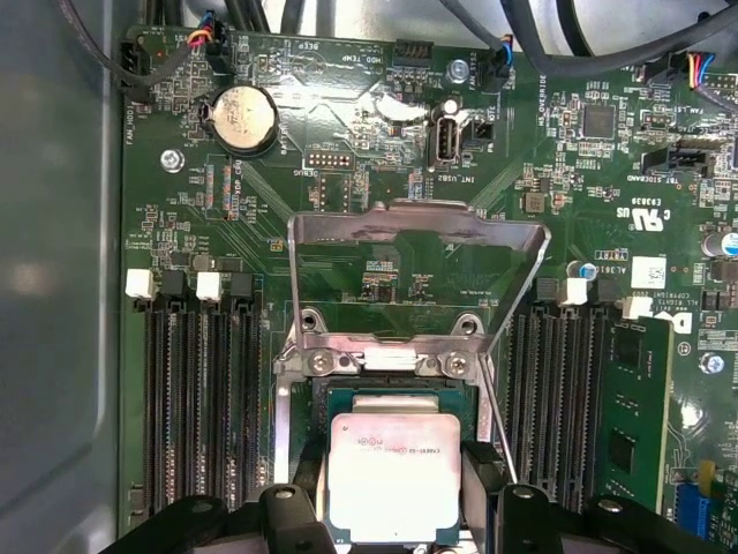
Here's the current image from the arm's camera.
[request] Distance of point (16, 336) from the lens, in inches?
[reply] 4.3
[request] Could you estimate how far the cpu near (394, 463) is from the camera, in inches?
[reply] 5.9
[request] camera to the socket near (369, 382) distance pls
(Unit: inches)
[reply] 6.2
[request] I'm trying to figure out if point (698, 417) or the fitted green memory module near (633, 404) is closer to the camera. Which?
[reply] fitted green memory module near (633, 404)
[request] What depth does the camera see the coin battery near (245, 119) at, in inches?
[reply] 5.9
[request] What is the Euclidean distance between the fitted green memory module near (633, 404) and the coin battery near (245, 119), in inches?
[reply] 6.2
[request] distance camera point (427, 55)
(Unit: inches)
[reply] 6.1
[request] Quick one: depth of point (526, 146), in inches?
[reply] 6.4
